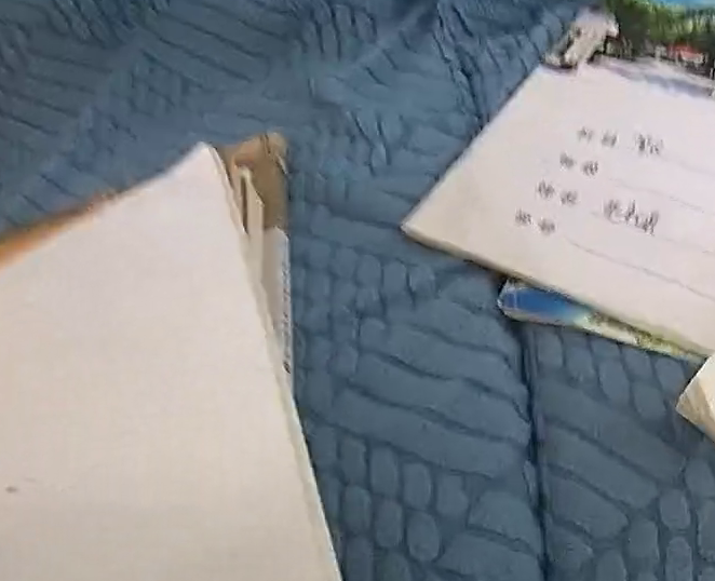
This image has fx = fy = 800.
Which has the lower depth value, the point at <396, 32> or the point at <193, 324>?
the point at <193, 324>
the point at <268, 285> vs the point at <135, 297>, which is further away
the point at <268, 285>
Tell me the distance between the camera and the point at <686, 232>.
approx. 23.1 cm
